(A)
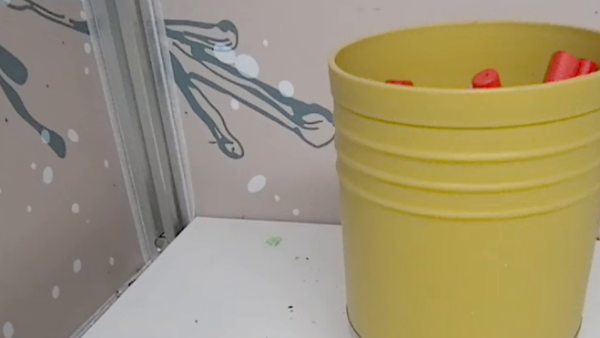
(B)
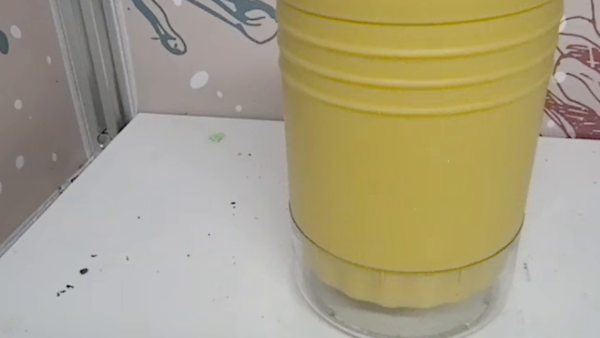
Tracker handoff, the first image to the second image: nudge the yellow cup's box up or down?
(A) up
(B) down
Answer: (A)
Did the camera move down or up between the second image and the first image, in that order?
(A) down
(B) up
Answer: (B)
